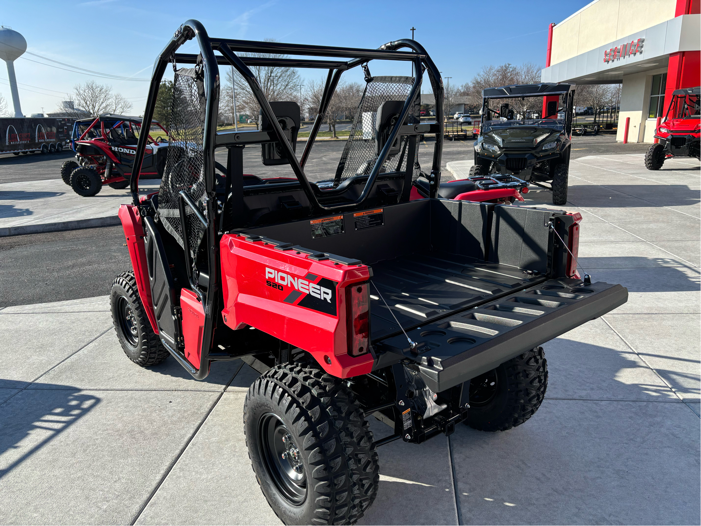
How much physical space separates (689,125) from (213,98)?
16.1 meters

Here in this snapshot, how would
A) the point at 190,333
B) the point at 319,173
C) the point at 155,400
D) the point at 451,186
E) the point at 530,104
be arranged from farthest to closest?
1. the point at 530,104
2. the point at 319,173
3. the point at 451,186
4. the point at 155,400
5. the point at 190,333

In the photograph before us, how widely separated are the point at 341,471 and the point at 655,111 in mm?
31208

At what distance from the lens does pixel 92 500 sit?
2.83 meters

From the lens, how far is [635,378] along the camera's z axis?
391 centimetres

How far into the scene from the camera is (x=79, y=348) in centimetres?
473

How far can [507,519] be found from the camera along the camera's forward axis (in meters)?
2.61

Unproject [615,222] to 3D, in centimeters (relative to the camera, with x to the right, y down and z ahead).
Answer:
(448, -69, 910)

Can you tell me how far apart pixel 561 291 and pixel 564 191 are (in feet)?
28.4

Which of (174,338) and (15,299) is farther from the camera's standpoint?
(15,299)

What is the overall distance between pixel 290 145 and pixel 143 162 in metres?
1.18

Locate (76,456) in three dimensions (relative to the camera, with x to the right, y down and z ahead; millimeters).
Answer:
(-1631, 1151, 3199)

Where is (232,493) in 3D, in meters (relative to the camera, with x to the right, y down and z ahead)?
(-0.63, 1.22, 2.85)

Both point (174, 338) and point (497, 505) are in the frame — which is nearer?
point (497, 505)

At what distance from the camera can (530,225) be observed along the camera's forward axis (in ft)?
10.6

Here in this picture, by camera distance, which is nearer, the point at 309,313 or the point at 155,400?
the point at 309,313

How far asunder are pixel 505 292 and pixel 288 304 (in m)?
1.29

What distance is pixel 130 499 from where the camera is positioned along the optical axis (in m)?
2.83

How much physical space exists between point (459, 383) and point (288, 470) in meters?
1.02

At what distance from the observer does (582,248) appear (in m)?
7.53

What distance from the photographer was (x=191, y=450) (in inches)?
127

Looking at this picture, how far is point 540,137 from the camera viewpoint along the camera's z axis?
36.2ft

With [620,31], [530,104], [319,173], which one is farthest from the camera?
[530,104]
